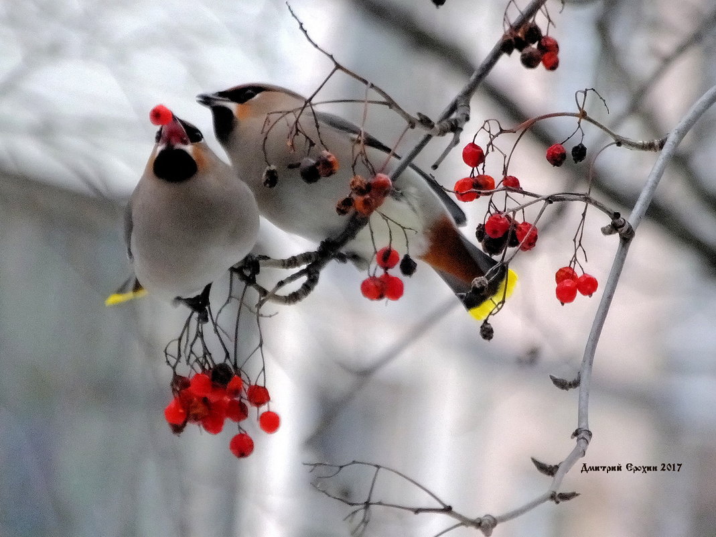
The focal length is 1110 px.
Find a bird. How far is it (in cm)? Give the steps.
Position in the image: (310, 202)
Opposite edges: (200, 94), (510, 291)
Size in pixels = √((510 − 200)² + (291 − 94)²) = 367 px
Actual size ≈ 19.1 cm
Depth = focal length × actual size ÷ size in pixels = 1110 × 19.1 ÷ 367 = 57.8 cm
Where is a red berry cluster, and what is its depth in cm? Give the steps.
Position in the image: (218, 404)
Opposite edges: (174, 394), (278, 419)
Size in pixels = √((278 − 174)² + (419 − 394)²) = 107 px
Actual size ≈ 5.0 cm
Depth = focal length × actual size ÷ size in pixels = 1110 × 5.0 ÷ 107 = 51.9 cm
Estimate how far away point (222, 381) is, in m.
0.503
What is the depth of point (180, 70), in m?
0.800
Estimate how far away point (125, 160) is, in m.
0.794
